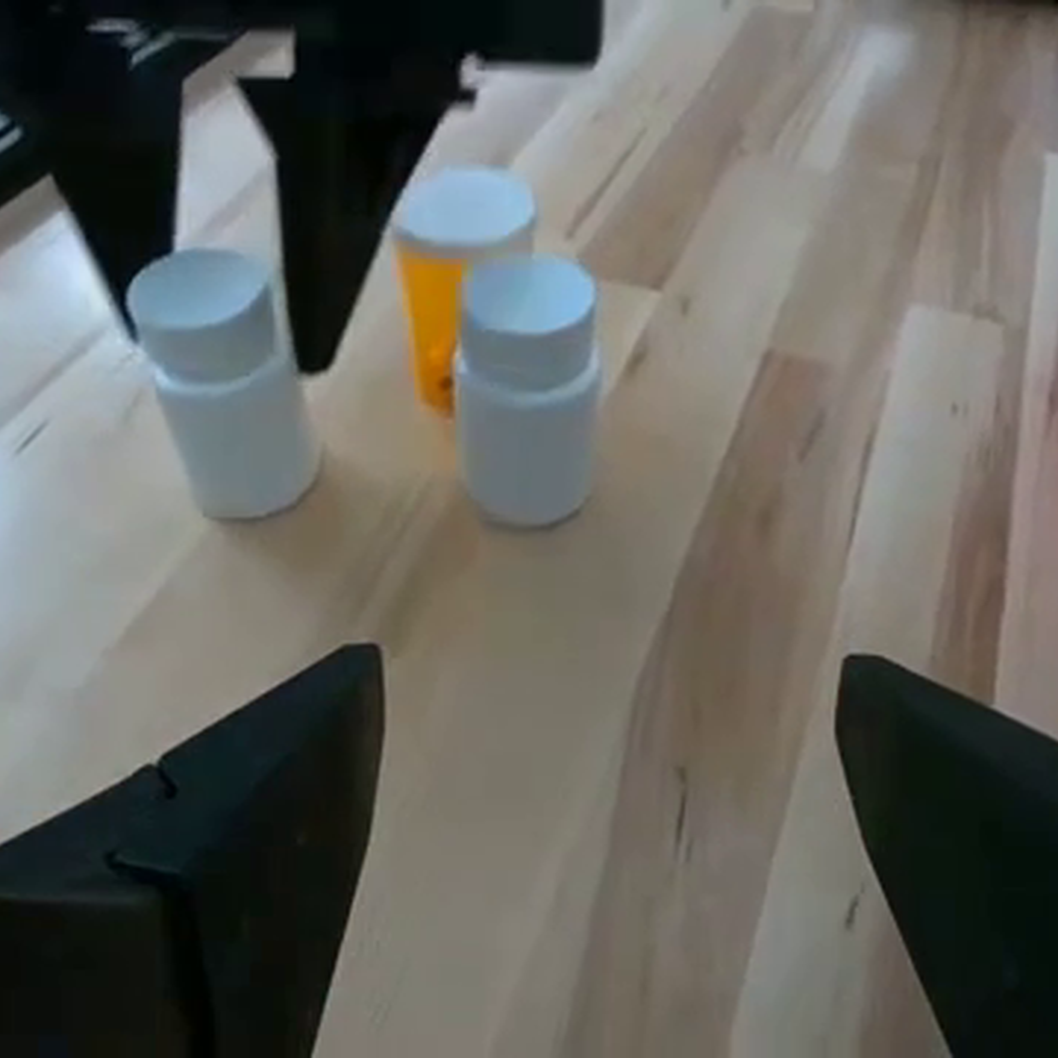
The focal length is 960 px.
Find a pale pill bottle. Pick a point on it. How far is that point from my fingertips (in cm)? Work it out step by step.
Where the fingertips would meet: pixel (626, 704), depth ≈ 11.0 cm
Pale pill bottle: pixel (201, 295), depth ≈ 24.2 cm
Ahead = object depth - fingertip depth = 24.2 - 11.0 = 13.2 cm
Right of the fingertips ≈ -9.6 cm
Down from the fingertips ≈ -8.1 cm
Total distance = √(ahead² + right² + down²) = √(13.2² + (-9.6)² + (-8.1)²) = 18.2 cm
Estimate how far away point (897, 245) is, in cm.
38.4
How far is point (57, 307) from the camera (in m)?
0.351
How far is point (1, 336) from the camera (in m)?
0.340
